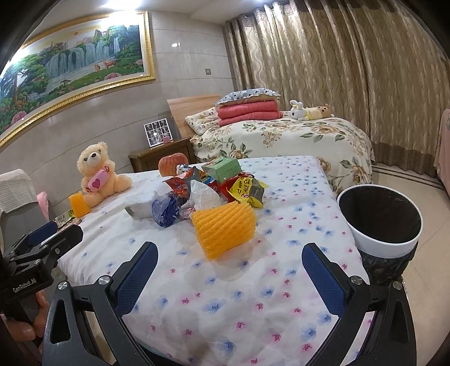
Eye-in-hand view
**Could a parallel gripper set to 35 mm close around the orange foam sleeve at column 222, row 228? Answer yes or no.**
no

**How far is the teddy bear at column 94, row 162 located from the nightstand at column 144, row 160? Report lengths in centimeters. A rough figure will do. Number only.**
90

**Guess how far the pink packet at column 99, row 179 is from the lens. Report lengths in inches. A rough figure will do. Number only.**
18

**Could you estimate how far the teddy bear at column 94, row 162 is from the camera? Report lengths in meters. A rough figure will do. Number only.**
0.44

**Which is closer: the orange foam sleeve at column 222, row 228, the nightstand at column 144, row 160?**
orange foam sleeve

